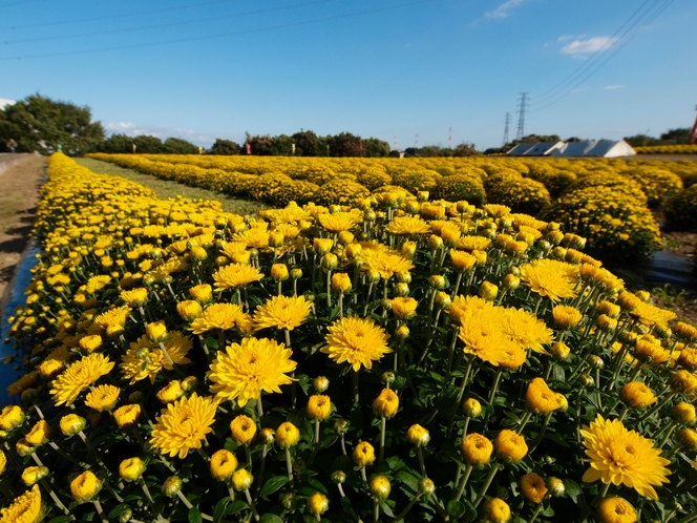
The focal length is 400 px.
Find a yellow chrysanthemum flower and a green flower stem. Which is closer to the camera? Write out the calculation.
Yellow chrysanthemum flower: pixel (622, 457), depth ≈ 16.9 cm
Green flower stem: pixel (382, 439), depth ≈ 19.2 cm
Comparison: 16.9 < 19.2
Closer to the camera: yellow chrysanthemum flower
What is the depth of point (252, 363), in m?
0.195
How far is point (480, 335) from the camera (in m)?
0.200
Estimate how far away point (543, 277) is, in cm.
25.3
